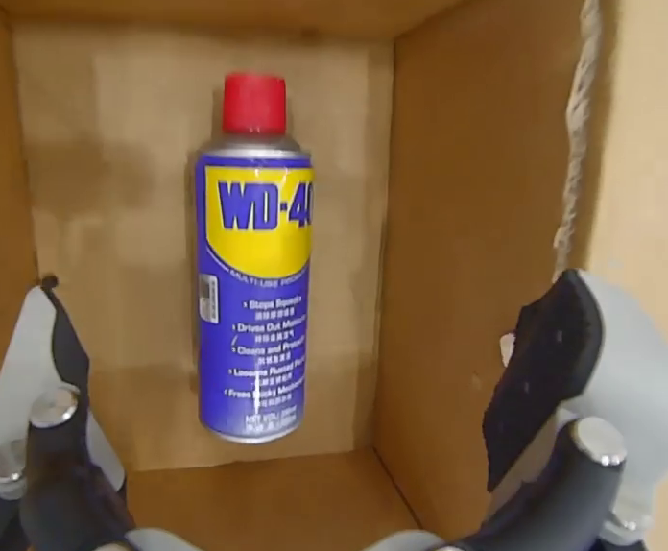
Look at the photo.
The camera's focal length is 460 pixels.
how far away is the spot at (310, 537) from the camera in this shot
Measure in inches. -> 10.7 in
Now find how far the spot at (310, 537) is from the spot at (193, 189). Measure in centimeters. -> 21.9 cm
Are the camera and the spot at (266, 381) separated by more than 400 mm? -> nope
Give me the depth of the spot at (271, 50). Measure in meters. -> 0.260 m
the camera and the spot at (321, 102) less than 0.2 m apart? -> nope
